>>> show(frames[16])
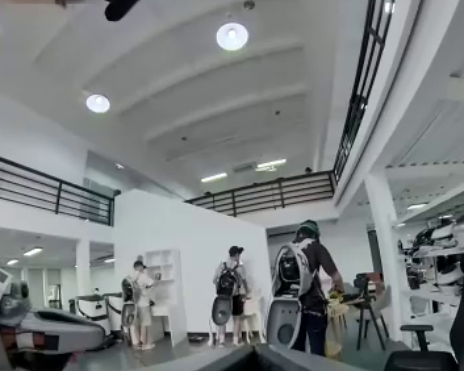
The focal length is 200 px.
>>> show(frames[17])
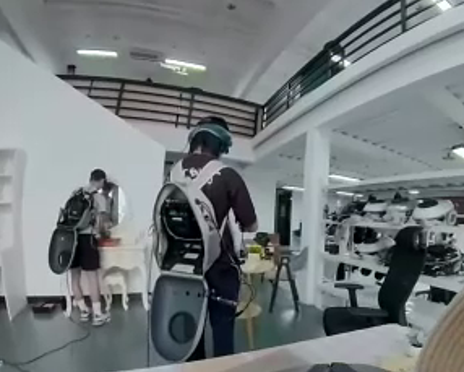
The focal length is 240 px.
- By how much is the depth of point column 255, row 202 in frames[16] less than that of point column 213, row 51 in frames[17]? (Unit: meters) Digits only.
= 1.67
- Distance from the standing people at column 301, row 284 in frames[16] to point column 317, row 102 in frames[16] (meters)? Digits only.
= 5.40
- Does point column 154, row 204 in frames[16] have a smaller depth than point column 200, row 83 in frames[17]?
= Yes
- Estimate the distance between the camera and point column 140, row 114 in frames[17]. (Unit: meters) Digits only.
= 5.02
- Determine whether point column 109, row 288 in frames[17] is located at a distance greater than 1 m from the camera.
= Yes
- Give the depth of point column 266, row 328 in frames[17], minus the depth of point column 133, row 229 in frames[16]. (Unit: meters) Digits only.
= -2.43
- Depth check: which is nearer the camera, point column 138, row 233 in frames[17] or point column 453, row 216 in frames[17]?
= point column 453, row 216 in frames[17]
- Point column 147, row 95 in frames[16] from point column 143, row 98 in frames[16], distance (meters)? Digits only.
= 0.16
